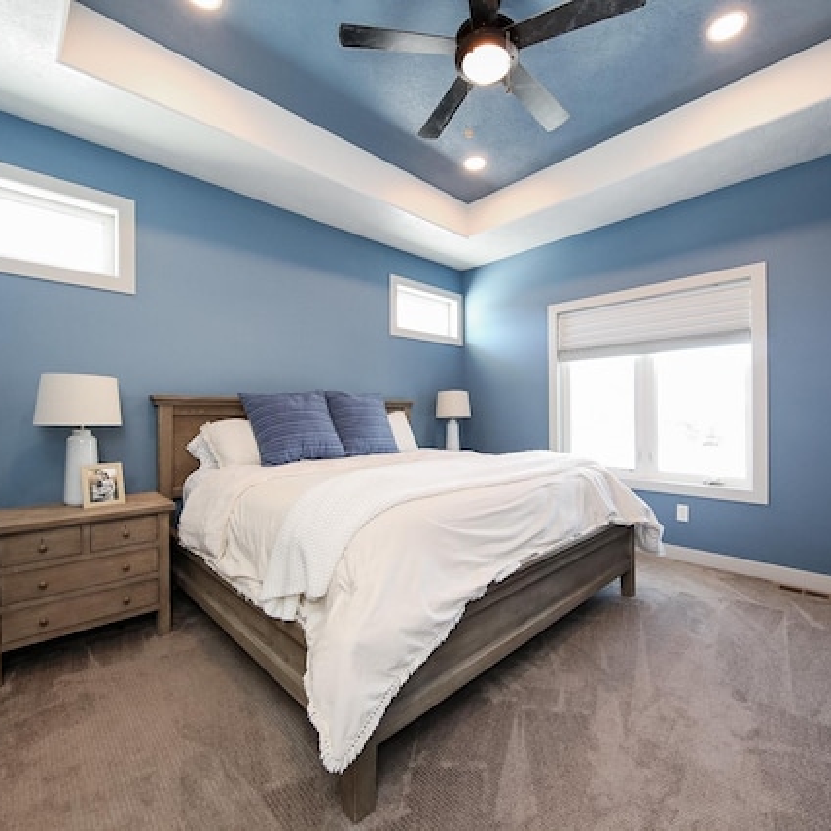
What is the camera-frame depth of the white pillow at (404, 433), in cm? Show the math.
Opposite edges: (394, 410), (409, 452)
Physical span across the view ≈ 35.6 cm
Apparent span = sqrt((409 - 394)^2 + (452 - 410)^2) = 45 px
Focal length ≈ 450 px
Depth = focal length * physical span / apparent span = 450 * 35.6 / 45 = 356.0 cm
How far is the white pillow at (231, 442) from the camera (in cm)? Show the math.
Opposite edges: (206, 442), (256, 442)
Physical span across the view ≈ 30.8 cm
Apparent span = 256 - 206 = 50 px
Depth = focal length * physical span / apparent span = 450 * 30.8 / 50 = 277.2 cm
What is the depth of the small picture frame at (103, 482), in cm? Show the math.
Opposite edges: (102, 463), (102, 506)
Physical span across the view ≈ 21.5 cm
Apparent span = 506 - 463 = 43 px
Depth = focal length * physical span / apparent span = 450 * 21.5 / 43 = 225.0 cm
